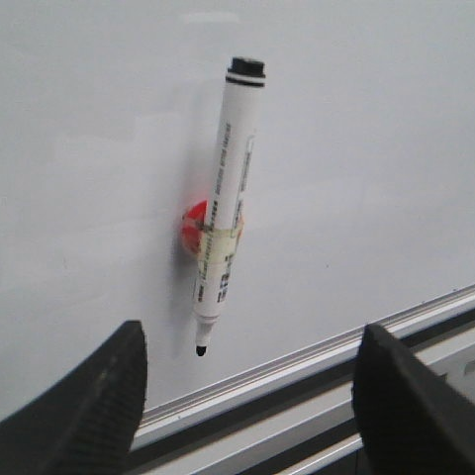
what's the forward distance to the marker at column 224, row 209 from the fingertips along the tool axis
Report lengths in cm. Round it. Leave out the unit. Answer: 9
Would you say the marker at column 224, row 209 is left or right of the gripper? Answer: left
